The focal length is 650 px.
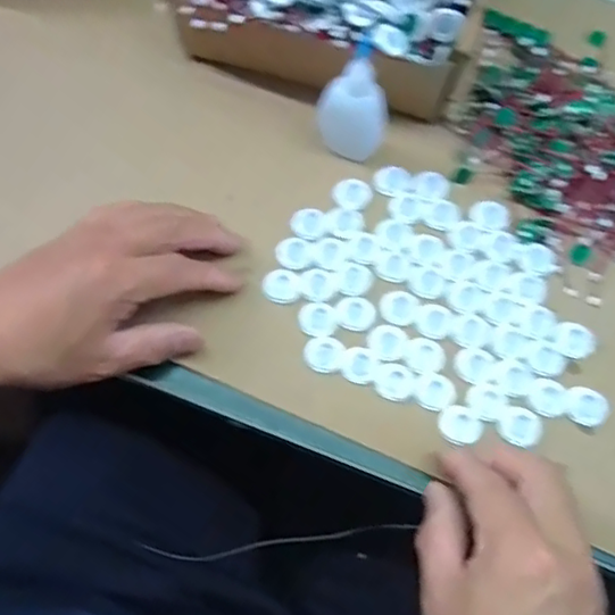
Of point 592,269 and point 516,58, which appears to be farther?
point 516,58

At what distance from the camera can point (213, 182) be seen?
0.70 metres

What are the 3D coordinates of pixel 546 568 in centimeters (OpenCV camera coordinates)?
(10.6, 11.6, 29.9)

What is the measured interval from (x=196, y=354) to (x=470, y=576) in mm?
201

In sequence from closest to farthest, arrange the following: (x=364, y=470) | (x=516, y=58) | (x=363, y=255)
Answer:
(x=364, y=470) < (x=363, y=255) < (x=516, y=58)

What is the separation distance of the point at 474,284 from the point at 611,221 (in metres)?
0.10

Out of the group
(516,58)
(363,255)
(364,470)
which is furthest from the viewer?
(516,58)

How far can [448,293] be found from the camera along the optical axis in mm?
433

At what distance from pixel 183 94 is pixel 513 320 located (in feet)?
1.31

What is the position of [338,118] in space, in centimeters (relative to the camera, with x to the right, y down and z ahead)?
(2.0, -12.6, 43.4)

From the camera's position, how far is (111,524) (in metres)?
0.50

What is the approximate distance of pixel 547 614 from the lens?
11.54 inches

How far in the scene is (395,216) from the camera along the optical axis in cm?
45.5

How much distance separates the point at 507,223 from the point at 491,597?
0.25 metres

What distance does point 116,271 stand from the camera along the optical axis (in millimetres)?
364

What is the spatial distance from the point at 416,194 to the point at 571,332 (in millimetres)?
137

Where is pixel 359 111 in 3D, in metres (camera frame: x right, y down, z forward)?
(0.034, -0.128, 0.426)

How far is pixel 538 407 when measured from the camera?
0.41 meters

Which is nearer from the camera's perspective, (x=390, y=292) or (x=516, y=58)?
(x=390, y=292)

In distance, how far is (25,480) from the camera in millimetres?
495

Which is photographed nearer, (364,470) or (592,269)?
(364,470)

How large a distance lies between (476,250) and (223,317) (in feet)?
0.58

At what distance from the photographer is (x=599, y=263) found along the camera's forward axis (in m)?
0.45
